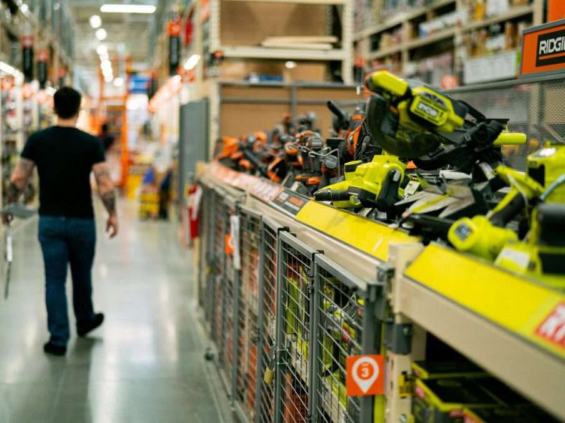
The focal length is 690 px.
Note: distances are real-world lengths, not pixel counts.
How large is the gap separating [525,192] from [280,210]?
146 centimetres

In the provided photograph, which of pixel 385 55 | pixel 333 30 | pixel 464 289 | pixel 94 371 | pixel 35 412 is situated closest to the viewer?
pixel 464 289

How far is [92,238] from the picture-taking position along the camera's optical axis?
484cm

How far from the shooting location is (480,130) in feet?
5.74

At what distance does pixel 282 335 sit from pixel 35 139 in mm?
2848

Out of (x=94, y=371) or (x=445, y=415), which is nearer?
(x=445, y=415)

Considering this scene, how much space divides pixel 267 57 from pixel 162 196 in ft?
23.0

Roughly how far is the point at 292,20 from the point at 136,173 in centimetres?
1133

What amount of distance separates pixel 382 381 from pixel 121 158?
73.4 ft

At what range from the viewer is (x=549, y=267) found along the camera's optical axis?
4.11 ft

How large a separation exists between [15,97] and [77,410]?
9.44m

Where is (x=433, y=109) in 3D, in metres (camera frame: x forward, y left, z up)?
(1.60, -0.35, 0.23)

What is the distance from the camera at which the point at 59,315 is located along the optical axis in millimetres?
4707

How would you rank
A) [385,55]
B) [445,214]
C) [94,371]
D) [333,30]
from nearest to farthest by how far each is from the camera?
[445,214], [94,371], [333,30], [385,55]

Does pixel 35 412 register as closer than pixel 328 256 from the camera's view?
No

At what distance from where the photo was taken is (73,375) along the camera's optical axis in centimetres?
433

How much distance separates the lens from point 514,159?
2844 mm

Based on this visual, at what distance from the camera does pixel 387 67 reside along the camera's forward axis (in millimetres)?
6660

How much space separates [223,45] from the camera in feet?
24.5

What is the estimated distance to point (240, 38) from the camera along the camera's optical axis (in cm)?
739

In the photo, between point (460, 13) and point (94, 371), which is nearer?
point (94, 371)

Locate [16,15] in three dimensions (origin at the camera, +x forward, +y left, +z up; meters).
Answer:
(11.81, 4.54, 3.35)

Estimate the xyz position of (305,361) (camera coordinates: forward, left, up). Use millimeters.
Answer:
(2331, -76, -504)
